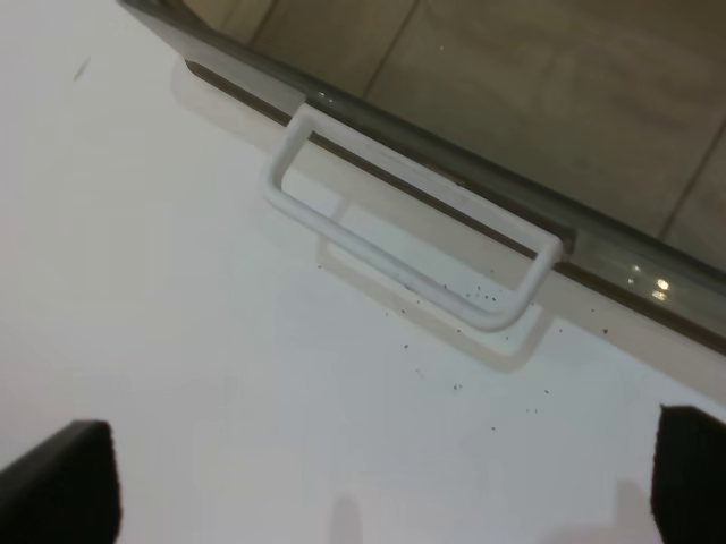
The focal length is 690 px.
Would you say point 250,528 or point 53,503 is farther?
point 250,528

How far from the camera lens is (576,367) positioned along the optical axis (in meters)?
0.292

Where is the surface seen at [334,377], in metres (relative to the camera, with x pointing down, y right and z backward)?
(0.049, -0.015, -0.320)

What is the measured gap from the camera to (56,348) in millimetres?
364

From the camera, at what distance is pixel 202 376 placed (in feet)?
1.114

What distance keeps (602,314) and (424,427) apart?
0.296 ft

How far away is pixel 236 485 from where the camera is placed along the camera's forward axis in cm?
32.3

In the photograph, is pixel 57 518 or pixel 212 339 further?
pixel 212 339

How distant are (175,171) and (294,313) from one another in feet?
0.339

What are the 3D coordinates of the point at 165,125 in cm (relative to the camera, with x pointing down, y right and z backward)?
(-7.9, -10.7, -37.1)

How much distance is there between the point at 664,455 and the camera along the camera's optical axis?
0.350 feet

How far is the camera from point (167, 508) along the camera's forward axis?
0.331 m

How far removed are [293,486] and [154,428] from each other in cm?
7.8

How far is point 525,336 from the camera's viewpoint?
0.984 ft

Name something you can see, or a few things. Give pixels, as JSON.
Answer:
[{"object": "white handle", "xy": [391, 271]}]

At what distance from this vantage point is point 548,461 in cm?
28.7

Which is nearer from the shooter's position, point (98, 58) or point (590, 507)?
point (590, 507)

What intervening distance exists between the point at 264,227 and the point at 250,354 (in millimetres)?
64
